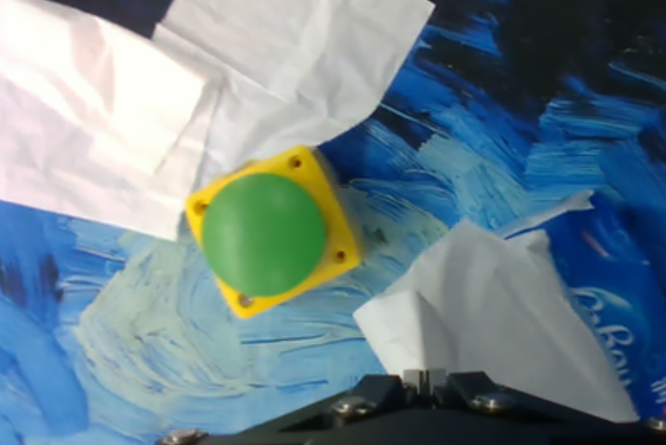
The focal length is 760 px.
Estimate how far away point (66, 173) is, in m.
0.45
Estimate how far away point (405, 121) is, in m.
0.45
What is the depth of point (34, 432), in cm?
44.8
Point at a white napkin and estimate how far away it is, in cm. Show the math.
Position in the image: (289, 14)
Endpoints: (168, 12), (364, 118)
Span in pixels = √((364 - 168)² + (118 - 12)²) = 223 px
Real span ≈ 13.4 cm
Depth = focal length × real span / span in pixels = 760 × 13.4 / 223 = 45.7 cm
